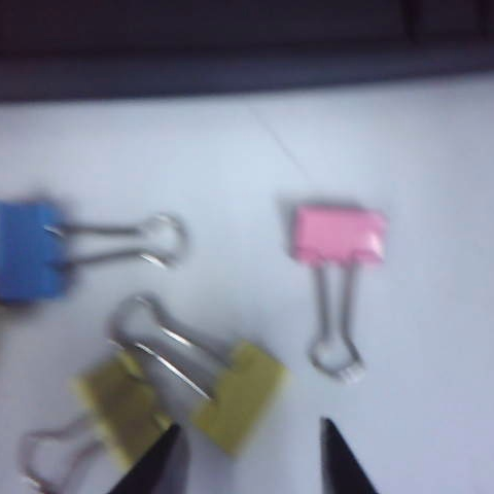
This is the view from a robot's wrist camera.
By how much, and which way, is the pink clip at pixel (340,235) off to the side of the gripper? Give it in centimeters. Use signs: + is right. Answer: +2.0
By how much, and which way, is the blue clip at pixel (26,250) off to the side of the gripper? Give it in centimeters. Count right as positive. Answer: -6.1
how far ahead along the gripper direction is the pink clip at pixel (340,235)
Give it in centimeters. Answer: 5.6
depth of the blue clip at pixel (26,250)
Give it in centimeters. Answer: 12.0
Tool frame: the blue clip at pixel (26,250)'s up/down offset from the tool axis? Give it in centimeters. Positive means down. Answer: -2.0
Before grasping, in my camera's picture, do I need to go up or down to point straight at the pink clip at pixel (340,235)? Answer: up
